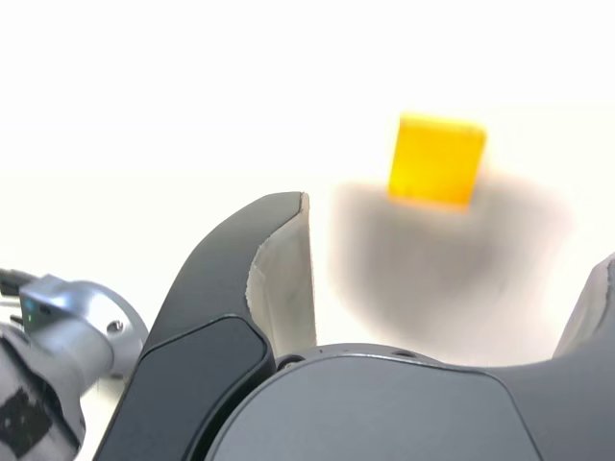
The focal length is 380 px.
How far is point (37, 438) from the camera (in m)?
0.263
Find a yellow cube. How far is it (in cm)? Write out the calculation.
Location: (438, 153)
Edge pixels: (395, 154), (477, 168)
Span in the image = sqrt((477 - 395)^2 + (168 - 154)^2) = 83 px
Actual span: about 4.8 cm
Depth = focal length * actual span / span in the image = 380 * 4.8 / 83 = 22.0 cm
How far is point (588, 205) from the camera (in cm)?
20.8
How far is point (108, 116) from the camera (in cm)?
26.3
